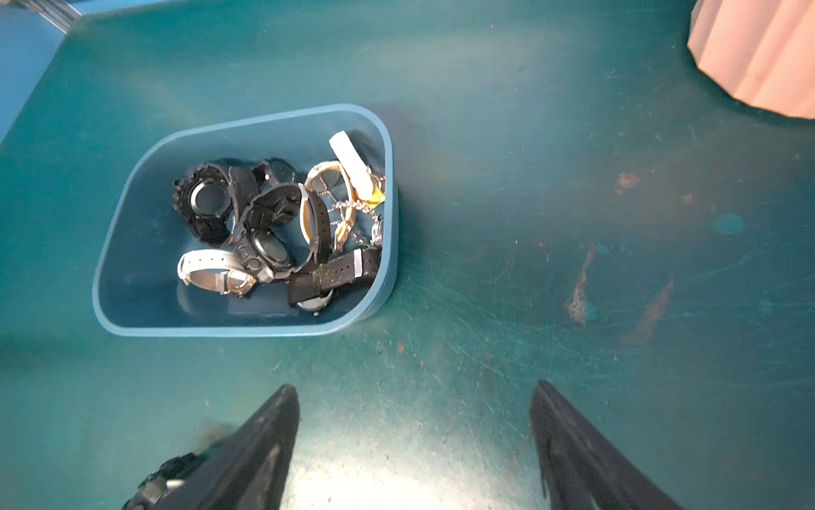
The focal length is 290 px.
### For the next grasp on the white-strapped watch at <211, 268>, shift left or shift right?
left

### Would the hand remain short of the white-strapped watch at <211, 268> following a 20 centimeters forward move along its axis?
no

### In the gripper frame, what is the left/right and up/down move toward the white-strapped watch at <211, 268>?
left by 15.4 centimeters, down by 2.6 centimeters

